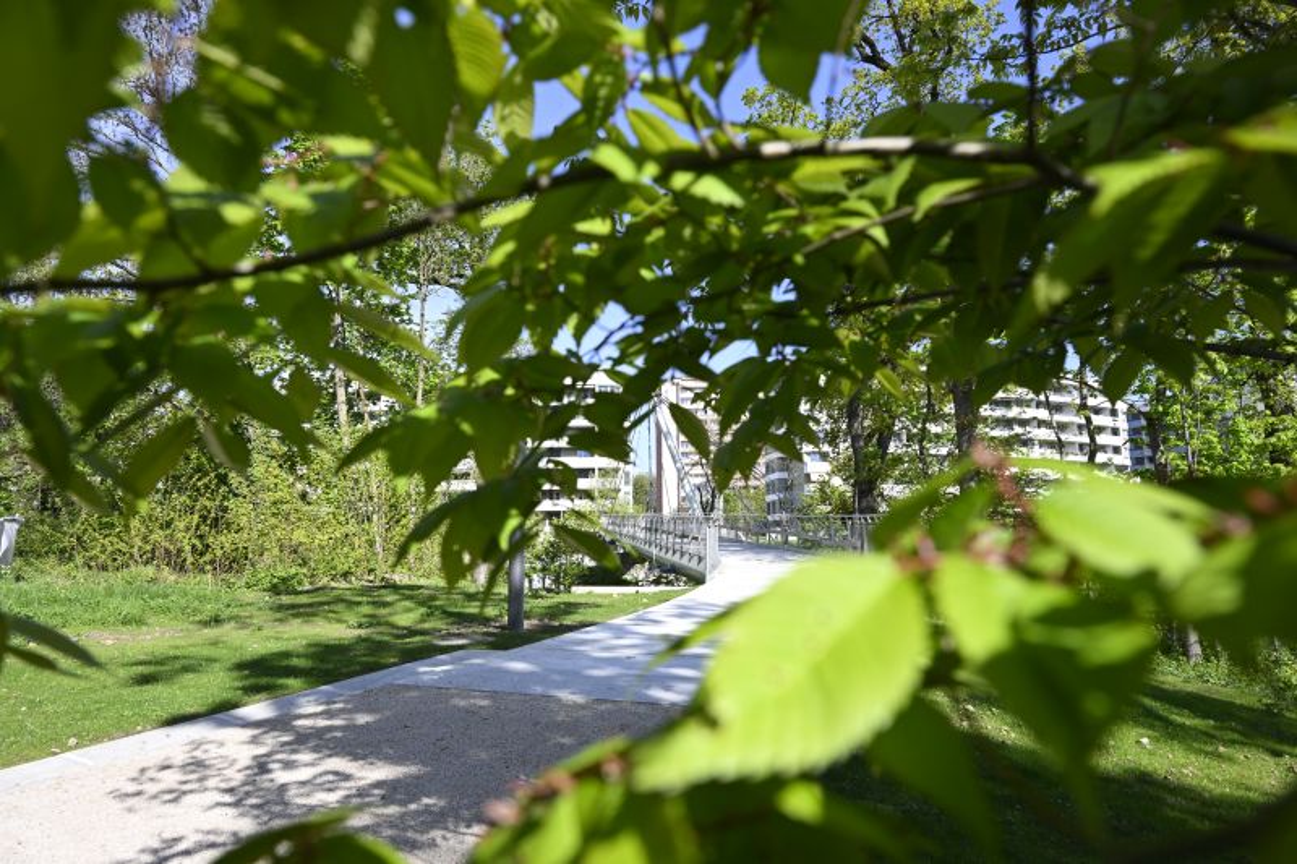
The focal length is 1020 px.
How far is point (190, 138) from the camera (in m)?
0.55
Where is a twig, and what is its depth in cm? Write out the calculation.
Location: (915, 209)
Edge pixels: (801, 248), (1038, 177)
Span in pixels = √((1038 - 801)² + (248 - 177)²) = 247 px
Actual span ≈ 14.0 cm
Depth = focal length · actual span / span in pixels = 1020 · 14.0 / 247 = 57.8 cm
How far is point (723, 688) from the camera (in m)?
0.50
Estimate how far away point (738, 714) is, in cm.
50.0
